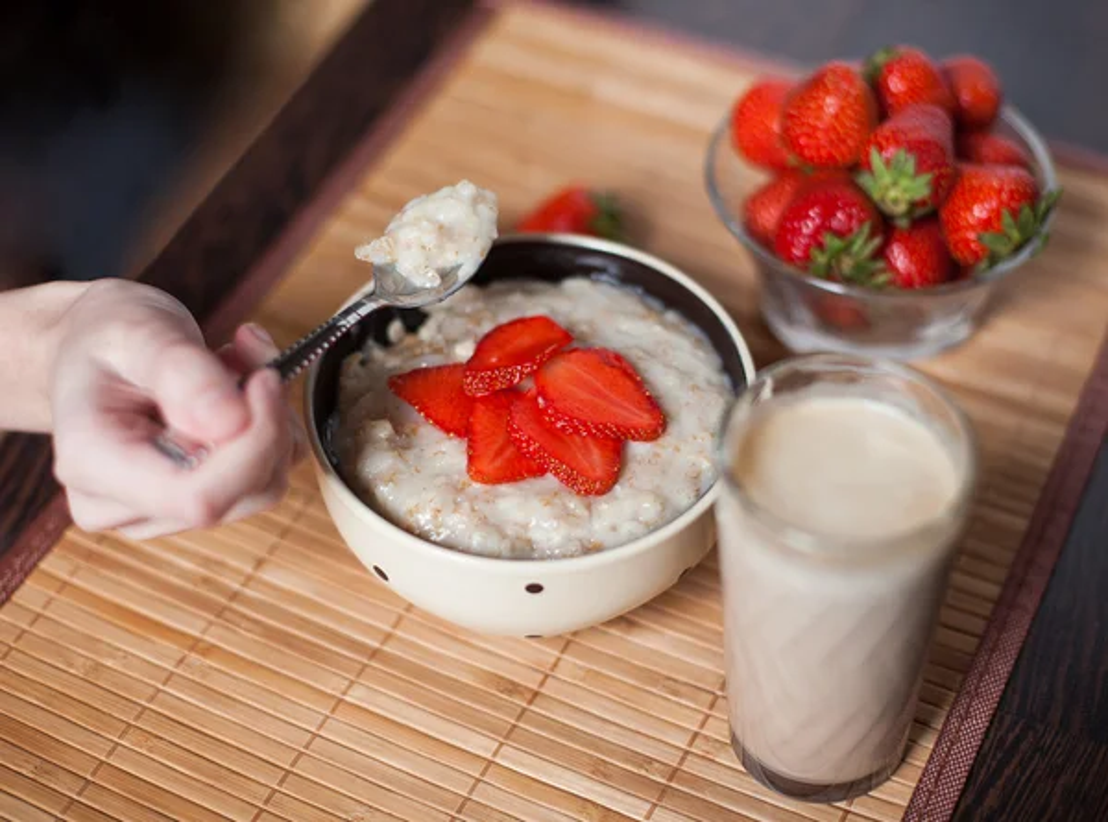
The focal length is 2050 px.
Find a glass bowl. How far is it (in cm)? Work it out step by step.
Pixel: (867, 307)
Edges: (756, 263), (999, 285)
Size in pixels = √((999 - 756)² + (285 - 263)²) = 244 px
Real size ≈ 8.8 cm
Distance = focal length · real size / size in pixels = 2050 · 8.8 / 244 = 73.9 cm
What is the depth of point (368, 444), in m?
0.645
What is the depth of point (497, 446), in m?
0.634
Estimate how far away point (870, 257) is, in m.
0.715
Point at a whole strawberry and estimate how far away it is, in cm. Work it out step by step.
Pixel: (992, 213)
Edges: (948, 242), (1036, 185)
Size in pixels = √((1036 - 948)² + (242 - 185)²) = 105 px
Real size ≈ 3.6 cm
Distance = focal length · real size / size in pixels = 2050 · 3.6 / 105 = 70.3 cm
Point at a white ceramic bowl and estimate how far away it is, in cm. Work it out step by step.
Pixel: (530, 579)
Edges: (442, 616), (660, 261)
Size in pixels = √((660 - 442)² + (616 - 261)²) = 417 px
Real size ≈ 12.6 cm
Distance = focal length · real size / size in pixels = 2050 · 12.6 / 417 = 61.9 cm
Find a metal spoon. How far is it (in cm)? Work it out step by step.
Pixel: (331, 335)
Edges: (165, 453), (460, 265)
Size in pixels = √((460 - 165)² + (453 - 265)²) = 350 px
Real size ≈ 10.9 cm
Distance = focal length · real size / size in pixels = 2050 · 10.9 / 350 = 63.8 cm
